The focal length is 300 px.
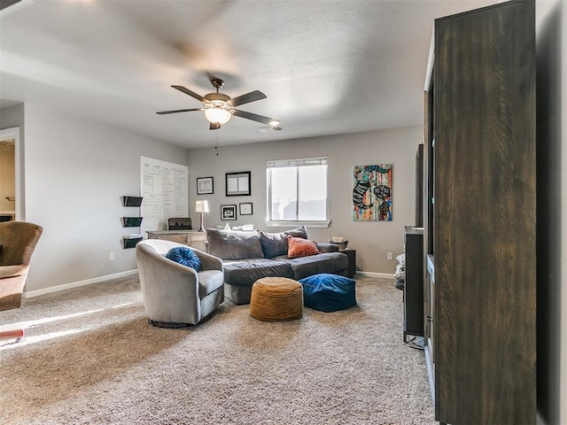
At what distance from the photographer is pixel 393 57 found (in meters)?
2.64

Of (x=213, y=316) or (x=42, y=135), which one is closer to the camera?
(x=213, y=316)

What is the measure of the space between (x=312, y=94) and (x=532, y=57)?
249 cm

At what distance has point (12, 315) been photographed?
3.16 meters

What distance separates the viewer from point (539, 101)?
4.64ft

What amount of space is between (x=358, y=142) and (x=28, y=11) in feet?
14.5

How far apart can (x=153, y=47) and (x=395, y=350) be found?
10.3 feet

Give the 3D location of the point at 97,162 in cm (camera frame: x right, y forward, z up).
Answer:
(-293, 468, 79)

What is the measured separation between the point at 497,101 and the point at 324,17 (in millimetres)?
1350

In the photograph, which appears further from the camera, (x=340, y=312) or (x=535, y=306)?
(x=340, y=312)

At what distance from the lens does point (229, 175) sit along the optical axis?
247 inches

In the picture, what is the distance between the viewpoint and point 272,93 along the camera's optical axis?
11.4 feet

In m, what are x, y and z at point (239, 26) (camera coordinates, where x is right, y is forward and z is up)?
(-0.32, 2.16, 1.35)

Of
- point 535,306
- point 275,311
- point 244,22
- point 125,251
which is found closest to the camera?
point 535,306

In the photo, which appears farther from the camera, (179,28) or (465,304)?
(179,28)

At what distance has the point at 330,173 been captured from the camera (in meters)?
5.42

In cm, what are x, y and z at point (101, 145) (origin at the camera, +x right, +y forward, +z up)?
(-291, 476, 107)

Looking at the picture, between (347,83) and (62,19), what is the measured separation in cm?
250

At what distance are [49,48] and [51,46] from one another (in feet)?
0.17

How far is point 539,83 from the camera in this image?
1.43m

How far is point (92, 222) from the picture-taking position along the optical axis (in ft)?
15.1

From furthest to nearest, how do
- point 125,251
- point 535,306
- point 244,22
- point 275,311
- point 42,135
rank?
point 125,251, point 42,135, point 275,311, point 244,22, point 535,306

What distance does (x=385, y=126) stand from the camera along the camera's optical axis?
481 cm
